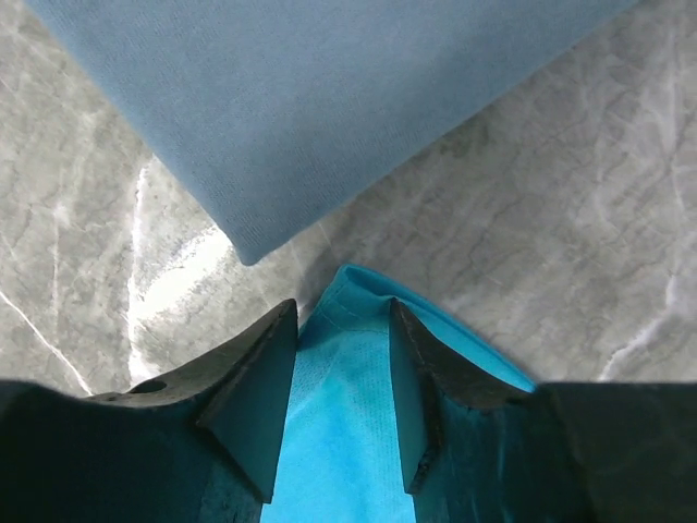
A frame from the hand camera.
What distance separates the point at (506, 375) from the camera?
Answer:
16 centimetres
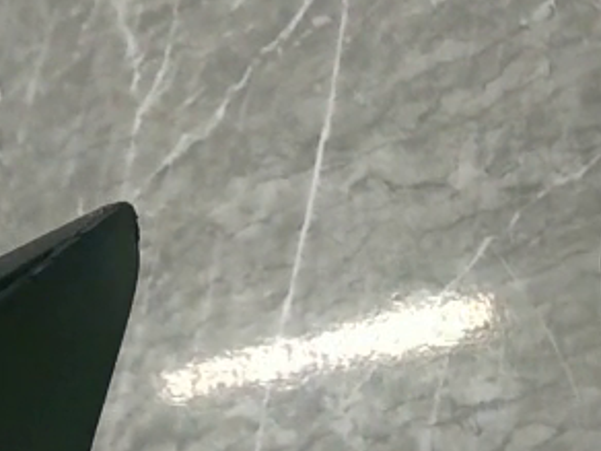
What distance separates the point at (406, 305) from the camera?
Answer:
33 centimetres
